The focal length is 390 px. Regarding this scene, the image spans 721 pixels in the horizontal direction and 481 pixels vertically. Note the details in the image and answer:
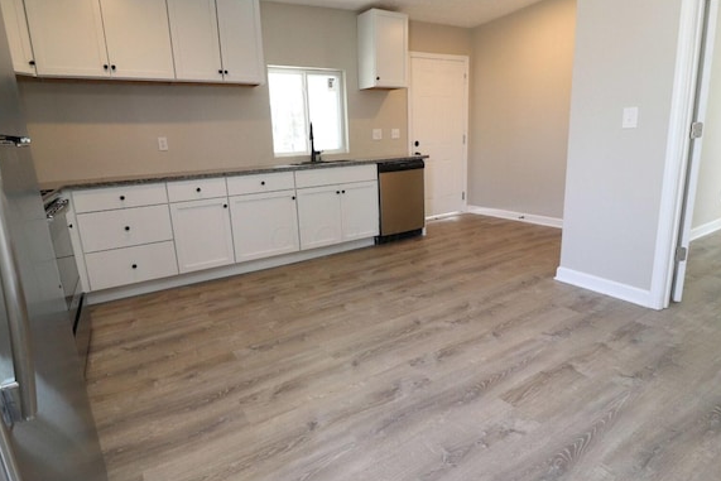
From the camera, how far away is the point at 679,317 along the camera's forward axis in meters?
2.40

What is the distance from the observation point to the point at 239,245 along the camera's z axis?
3363mm

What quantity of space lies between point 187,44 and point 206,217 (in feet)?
4.55

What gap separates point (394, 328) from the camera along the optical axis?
2.38m

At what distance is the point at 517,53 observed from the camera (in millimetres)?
4716

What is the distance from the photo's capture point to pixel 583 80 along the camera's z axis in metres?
2.68

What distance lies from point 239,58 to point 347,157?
5.06ft

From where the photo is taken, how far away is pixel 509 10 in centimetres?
459

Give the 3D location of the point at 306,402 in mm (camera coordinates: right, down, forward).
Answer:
(-243, 717, 1753)

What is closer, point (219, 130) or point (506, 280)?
point (506, 280)

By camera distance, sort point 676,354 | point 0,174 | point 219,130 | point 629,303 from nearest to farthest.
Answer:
point 0,174 → point 676,354 → point 629,303 → point 219,130

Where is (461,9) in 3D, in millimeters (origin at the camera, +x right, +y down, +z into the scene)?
(1120, -2574, 4403)

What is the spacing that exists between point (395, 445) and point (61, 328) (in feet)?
3.81

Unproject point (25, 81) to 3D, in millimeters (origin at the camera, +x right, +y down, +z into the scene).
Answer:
(-2463, -1170, 2822)

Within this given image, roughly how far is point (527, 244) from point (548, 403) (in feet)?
8.37

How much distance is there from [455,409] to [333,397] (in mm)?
527

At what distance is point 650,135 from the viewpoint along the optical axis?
2.41 metres

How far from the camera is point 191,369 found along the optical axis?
2033mm

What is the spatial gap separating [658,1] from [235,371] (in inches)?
122

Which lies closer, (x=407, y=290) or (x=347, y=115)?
(x=407, y=290)

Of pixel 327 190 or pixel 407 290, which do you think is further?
pixel 327 190

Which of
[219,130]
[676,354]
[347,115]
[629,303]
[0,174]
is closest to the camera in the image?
[0,174]

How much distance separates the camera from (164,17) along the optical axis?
118 inches
